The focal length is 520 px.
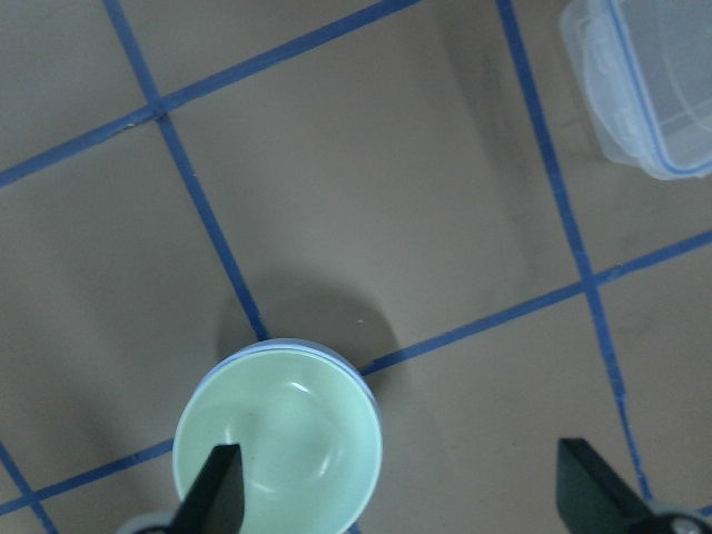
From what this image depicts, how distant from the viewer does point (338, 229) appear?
1.258 ft

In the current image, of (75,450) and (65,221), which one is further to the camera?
(75,450)

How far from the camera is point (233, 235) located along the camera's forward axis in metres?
0.384

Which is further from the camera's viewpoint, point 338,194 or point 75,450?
point 75,450

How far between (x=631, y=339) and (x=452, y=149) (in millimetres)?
208

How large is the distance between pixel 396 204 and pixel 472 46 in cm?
11.9

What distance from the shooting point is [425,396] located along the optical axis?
1.370 ft

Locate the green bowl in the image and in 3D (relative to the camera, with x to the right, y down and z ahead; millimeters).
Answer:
[279, 452], at (-61, 144, 401)

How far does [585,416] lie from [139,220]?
0.383 m

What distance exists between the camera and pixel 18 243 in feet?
1.255

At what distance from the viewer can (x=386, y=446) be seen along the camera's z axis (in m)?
0.430

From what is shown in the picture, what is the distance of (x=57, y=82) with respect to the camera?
1.169 feet

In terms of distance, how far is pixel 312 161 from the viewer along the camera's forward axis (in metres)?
0.372

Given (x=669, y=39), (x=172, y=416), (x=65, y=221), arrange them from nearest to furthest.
(x=669, y=39) → (x=65, y=221) → (x=172, y=416)

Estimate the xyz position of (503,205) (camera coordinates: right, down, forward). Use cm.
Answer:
(10.7, -4.5, 38.0)

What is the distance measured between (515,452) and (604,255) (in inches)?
6.96

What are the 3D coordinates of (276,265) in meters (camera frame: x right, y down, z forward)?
(-0.062, -0.001, 0.390)

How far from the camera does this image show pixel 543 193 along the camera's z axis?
37.9 centimetres
